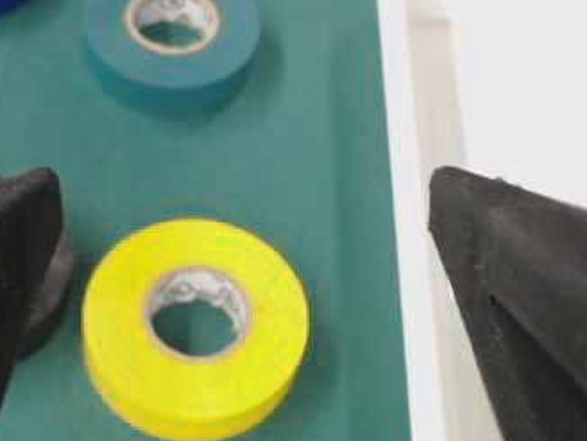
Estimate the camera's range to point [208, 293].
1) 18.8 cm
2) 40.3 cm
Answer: 2)
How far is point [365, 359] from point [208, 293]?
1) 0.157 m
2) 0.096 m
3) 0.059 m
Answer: 3)
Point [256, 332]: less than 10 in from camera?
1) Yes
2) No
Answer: 2)
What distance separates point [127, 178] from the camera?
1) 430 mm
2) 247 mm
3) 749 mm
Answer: 1)
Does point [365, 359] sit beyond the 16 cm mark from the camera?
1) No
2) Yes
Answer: 2)
